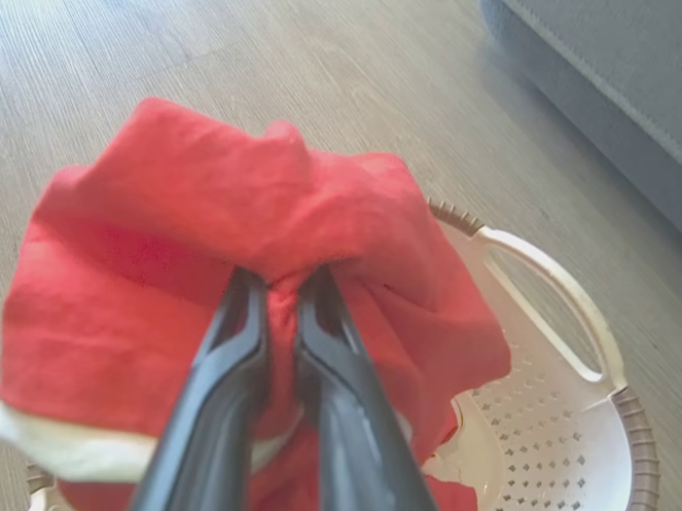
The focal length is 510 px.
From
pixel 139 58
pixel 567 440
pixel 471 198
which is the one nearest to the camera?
pixel 567 440

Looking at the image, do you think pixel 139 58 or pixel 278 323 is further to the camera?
pixel 139 58

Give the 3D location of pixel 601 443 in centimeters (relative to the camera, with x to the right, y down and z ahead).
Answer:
(14.3, 10.3, 29.9)

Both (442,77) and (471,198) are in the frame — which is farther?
(442,77)

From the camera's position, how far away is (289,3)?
0.66 m

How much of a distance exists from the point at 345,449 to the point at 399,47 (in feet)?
2.10

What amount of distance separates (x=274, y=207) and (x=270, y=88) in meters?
0.54

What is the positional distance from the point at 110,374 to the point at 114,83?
1.944 ft

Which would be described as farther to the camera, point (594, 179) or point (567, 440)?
point (594, 179)

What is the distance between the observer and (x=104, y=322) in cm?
9.2

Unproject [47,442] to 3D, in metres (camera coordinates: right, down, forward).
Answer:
(-0.051, 0.033, 0.087)

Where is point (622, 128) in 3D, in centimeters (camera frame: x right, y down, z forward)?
(24.1, -11.0, 44.4)

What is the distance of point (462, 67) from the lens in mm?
624

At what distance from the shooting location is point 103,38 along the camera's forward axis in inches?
24.26

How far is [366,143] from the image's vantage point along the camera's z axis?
560 mm

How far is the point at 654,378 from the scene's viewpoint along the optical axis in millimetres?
460

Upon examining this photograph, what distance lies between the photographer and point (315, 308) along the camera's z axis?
88mm

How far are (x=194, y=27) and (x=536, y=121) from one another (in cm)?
44.2

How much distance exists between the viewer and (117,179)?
9.2cm

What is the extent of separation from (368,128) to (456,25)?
220 millimetres

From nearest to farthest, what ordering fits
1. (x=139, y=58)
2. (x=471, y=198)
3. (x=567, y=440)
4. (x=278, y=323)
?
(x=278, y=323) < (x=567, y=440) < (x=471, y=198) < (x=139, y=58)

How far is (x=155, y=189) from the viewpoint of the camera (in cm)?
9.1
